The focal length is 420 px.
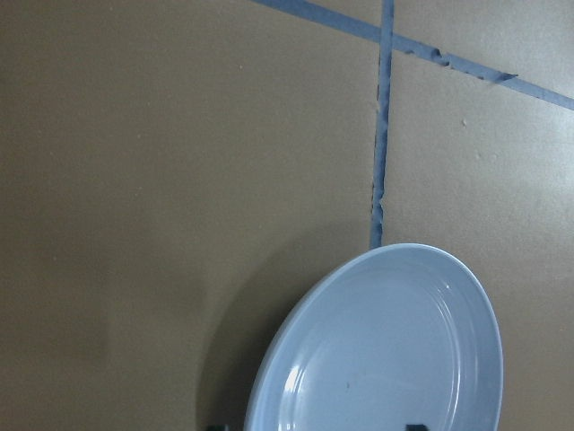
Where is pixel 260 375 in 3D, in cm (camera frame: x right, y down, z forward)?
(-1.3, 7.4, 19.5)

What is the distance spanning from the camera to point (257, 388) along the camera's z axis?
0.635ft

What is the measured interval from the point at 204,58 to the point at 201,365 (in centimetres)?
15.0

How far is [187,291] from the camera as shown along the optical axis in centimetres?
20.2

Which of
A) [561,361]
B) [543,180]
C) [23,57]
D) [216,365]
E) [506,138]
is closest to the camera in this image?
[23,57]

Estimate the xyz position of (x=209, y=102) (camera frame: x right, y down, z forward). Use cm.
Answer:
(-3.8, -5.6, 20.5)

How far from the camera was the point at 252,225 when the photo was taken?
0.219 meters

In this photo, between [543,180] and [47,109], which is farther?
[543,180]

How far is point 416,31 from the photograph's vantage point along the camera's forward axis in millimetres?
275

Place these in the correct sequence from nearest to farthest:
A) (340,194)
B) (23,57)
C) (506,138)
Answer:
(23,57), (340,194), (506,138)

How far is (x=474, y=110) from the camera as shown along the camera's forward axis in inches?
12.12

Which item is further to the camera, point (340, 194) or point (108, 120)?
point (340, 194)

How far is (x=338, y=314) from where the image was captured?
240 mm

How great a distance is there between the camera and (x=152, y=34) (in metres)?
0.190

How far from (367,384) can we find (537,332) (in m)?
0.199

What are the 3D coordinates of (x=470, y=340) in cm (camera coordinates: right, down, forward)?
(12.9, 8.7, 29.5)

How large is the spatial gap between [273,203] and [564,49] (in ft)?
1.071

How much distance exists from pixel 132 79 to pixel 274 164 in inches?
3.17

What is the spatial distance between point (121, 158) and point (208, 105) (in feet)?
0.162

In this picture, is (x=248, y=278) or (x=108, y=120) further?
(x=248, y=278)

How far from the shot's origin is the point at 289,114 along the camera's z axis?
0.228 meters

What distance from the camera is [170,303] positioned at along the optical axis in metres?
0.198

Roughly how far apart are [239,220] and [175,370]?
0.079 m
